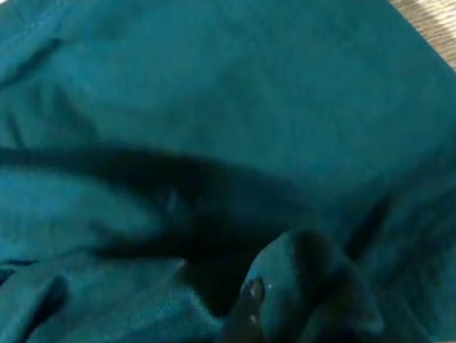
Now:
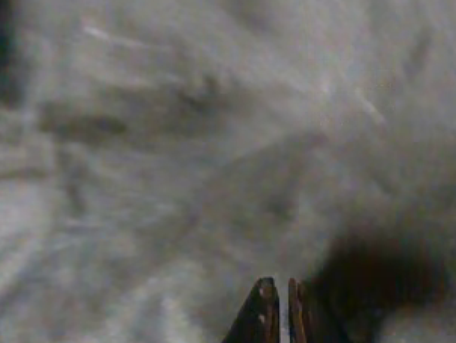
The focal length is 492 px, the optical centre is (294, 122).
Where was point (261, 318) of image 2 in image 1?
on the gripper
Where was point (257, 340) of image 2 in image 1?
on the gripper
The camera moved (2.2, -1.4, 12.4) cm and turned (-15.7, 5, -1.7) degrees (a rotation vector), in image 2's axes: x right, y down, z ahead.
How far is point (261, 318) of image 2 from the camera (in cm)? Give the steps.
Match in image 1: it moves with the camera, so can't triangulate
Depth by eye ≈ 7.4 cm
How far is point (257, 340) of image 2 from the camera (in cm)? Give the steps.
Match in image 1: it moves with the camera, so can't triangulate
Depth by eye ≈ 6.7 cm
